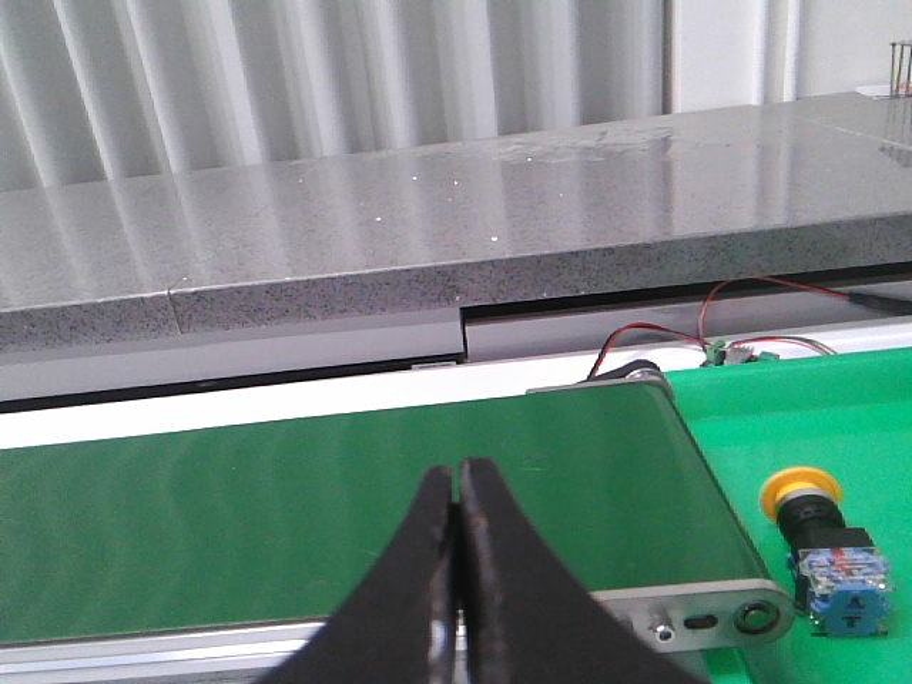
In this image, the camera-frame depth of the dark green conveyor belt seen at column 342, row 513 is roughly 32.4 centimeters.
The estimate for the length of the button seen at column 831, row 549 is 8.2 centimeters.
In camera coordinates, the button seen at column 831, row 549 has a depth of 31.9 centimeters.
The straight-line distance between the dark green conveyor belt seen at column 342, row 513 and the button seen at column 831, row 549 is 22.2 centimeters.
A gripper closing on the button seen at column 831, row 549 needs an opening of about 3.7 centimeters.
